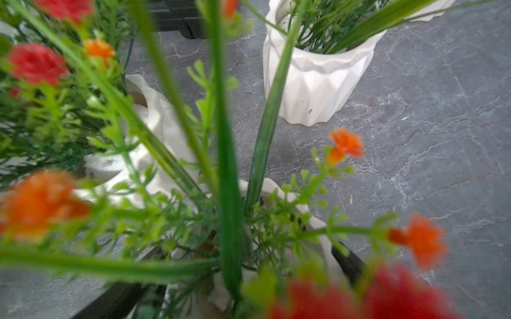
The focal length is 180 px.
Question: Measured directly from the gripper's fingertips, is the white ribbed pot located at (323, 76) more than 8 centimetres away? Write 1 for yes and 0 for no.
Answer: 1

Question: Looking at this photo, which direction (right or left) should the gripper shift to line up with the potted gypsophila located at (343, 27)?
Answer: Right

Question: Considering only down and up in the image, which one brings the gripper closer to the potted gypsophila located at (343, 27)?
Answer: Up

